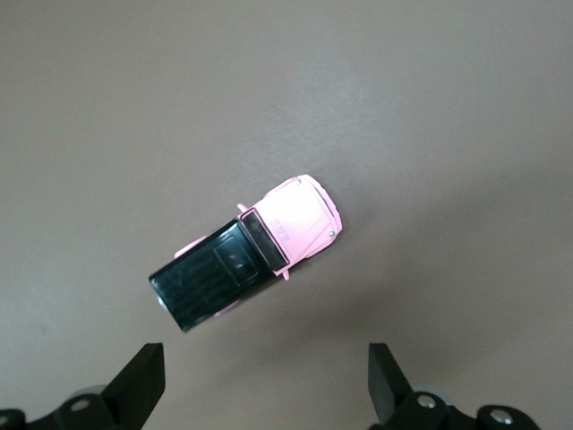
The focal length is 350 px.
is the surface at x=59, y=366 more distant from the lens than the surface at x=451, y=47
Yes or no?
yes

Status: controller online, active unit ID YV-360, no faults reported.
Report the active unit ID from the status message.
YV-360

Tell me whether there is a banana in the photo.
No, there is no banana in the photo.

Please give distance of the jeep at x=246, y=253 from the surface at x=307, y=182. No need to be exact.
About 61 mm.

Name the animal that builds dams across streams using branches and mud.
The beaver

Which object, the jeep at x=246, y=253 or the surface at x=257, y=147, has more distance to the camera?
It would be the surface at x=257, y=147.

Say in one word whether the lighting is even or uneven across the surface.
Uneven

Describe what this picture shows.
A pink toy car with a dark roof sits on a plain grey surface, with two black gripper fingers at the bottom edge.

